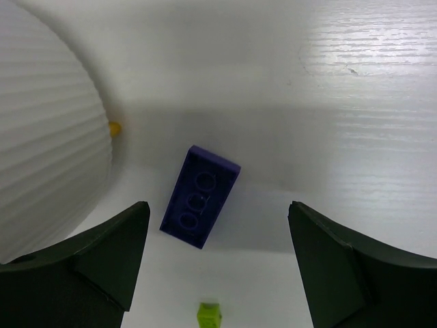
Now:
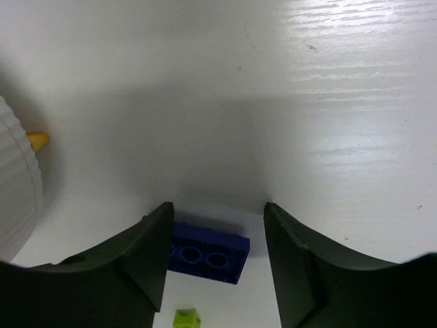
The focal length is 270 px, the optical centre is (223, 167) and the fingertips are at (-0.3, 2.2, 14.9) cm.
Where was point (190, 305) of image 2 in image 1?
[214, 299]
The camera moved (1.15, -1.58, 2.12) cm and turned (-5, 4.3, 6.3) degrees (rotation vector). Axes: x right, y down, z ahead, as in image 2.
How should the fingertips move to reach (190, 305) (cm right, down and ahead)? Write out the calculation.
In image 1: (214, 299)
Lens distortion: small
With the camera's turn undone = (214, 299) rotated by (5, -4.3, -6.3) degrees = (207, 273)
Disparity in y = 273 - 305 = -32 px
Pixels from centre = 273 - 167 = 106 px
Depth = (focal length * move down - pixels from centre * move ahead) / disparity = (270 * (-1.58) - 106 * 2.12) / (-32) = (-426.6 - 224.72) / (-32) = -651.32 / (-32) = 20.4 cm
Right of the camera = (x - centre x) * depth / focal length = (190 - 223) * 20.4 / 270 = -2.5 cm
Down from the camera = (y - centre y) * depth / focal length = (305 - 167) * 20.4 / 270 = 10.4 cm
Offset = (right, down, depth) - fingertips = (-2.5, 10.4, 20.4) - (-0.3, 2.2, 14.9) = (-2.2, 8.2, 5.5) cm
Between the fingers? no
